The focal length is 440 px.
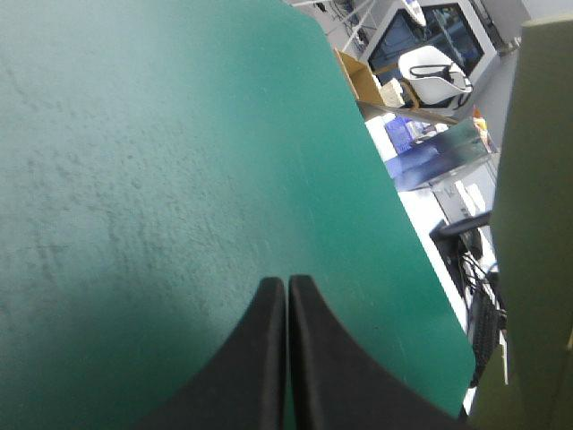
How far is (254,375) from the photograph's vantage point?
73mm

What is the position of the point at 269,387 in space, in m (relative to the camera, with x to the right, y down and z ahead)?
(-0.002, 0.031, 0.070)

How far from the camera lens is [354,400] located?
65 millimetres

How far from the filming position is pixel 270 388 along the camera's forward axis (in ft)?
0.231

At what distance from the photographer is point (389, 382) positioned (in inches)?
2.73

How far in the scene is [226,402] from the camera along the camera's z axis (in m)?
0.065

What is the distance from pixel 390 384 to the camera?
0.229 feet

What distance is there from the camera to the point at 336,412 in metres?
0.061

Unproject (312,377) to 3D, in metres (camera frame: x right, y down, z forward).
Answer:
(0.005, 0.030, 0.072)

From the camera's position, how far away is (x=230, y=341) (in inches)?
3.32

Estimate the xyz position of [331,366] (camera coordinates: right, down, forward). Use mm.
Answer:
(8, 29, 75)

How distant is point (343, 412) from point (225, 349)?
0.028 m

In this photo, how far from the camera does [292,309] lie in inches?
3.92
